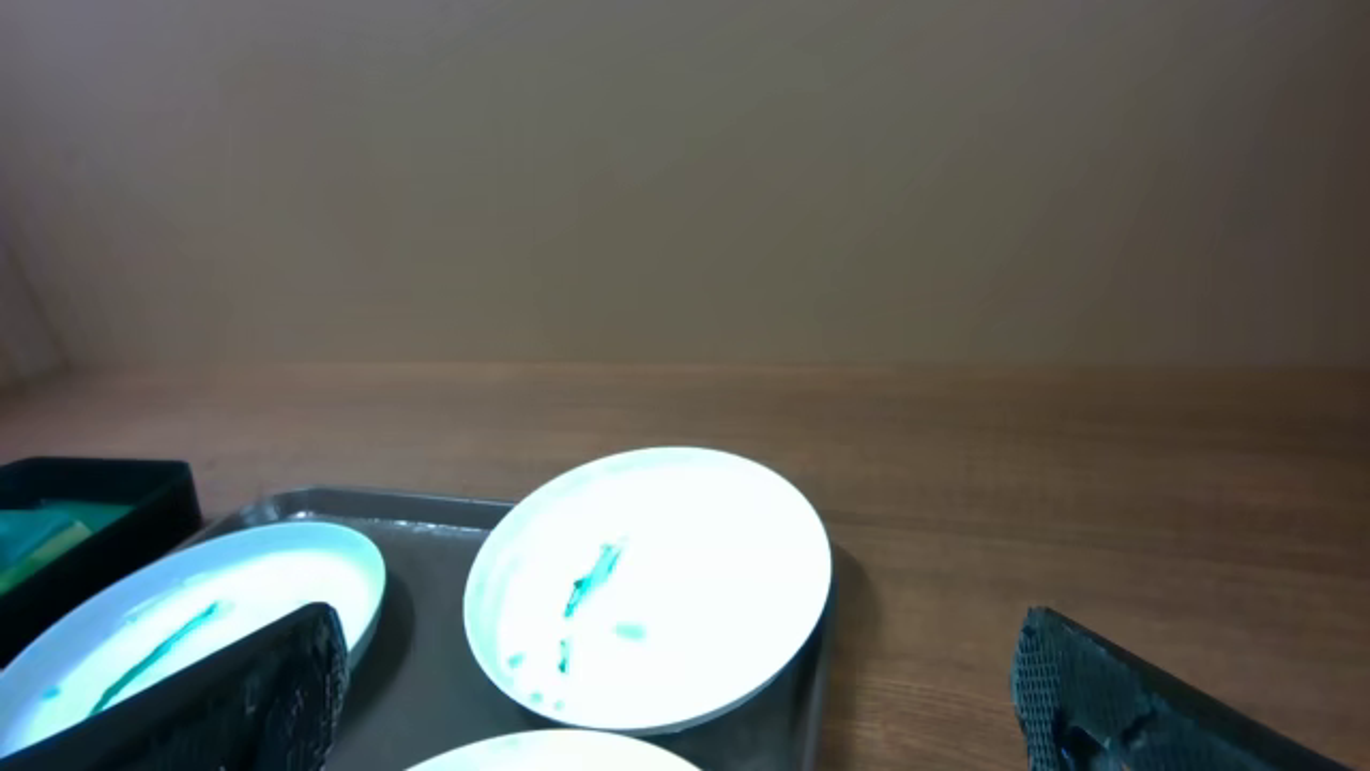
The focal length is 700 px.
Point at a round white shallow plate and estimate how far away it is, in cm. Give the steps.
Location: (649, 581)
Edge pixels: (467, 591), (827, 591)
Apparent span = 827 - 467 = 360 px
Real span ≈ 17.9 cm
Distance = focal length · real span / apparent span = 700 · 17.9 / 360 = 34.8 cm
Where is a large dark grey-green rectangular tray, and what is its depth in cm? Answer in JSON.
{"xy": [424, 707], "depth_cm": 32.0}
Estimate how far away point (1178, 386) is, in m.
0.518
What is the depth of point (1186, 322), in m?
0.533
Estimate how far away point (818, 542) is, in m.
0.339
